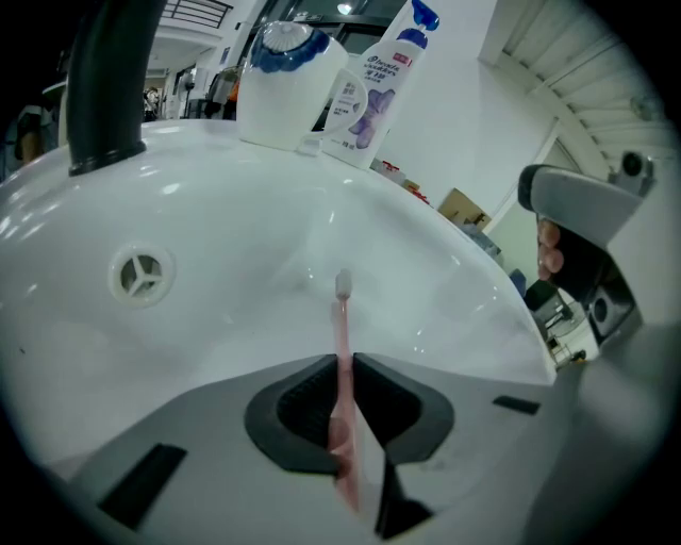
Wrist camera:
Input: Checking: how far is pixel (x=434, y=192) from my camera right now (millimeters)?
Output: About 1707 mm.
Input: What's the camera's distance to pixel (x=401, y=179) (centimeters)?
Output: About 157.1 cm.
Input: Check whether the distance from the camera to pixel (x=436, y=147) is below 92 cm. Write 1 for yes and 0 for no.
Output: 0
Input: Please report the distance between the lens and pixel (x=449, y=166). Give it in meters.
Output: About 1.474 m.
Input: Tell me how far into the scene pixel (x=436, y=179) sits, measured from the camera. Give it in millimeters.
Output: About 1617 mm.
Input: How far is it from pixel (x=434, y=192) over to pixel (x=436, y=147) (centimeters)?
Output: About 54.4 cm.
